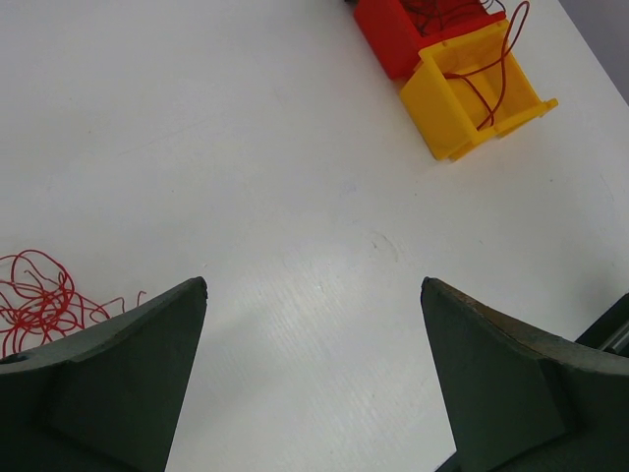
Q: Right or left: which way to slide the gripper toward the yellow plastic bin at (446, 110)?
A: Right
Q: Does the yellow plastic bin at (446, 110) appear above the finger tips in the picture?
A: Yes
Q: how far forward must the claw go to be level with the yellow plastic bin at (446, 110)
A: 30.5cm
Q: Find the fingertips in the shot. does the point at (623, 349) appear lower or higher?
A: Lower
